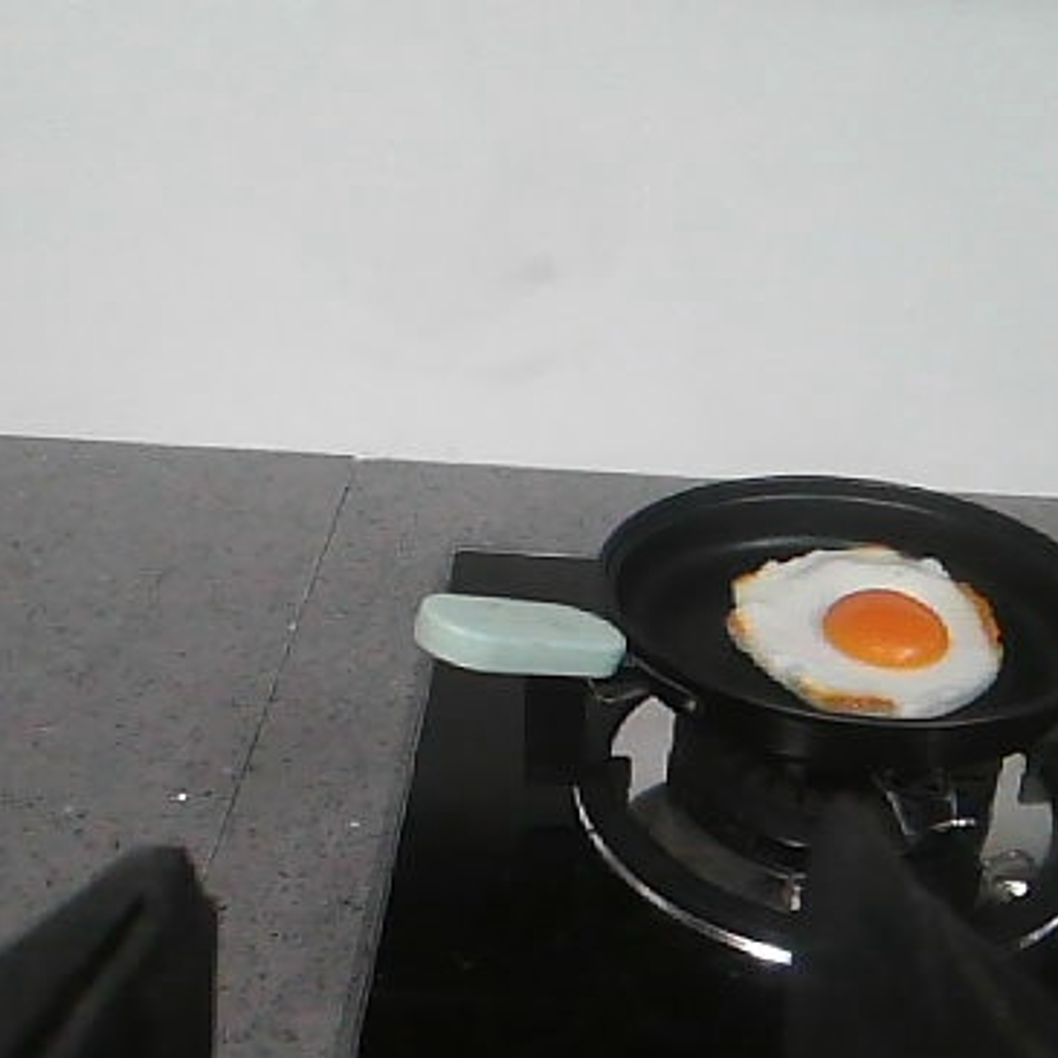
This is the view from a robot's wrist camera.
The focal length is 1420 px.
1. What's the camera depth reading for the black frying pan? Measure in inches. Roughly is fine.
Maybe 20 in.
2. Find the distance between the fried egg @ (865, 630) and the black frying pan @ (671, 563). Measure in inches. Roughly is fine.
Roughly 3 in in a straight line.
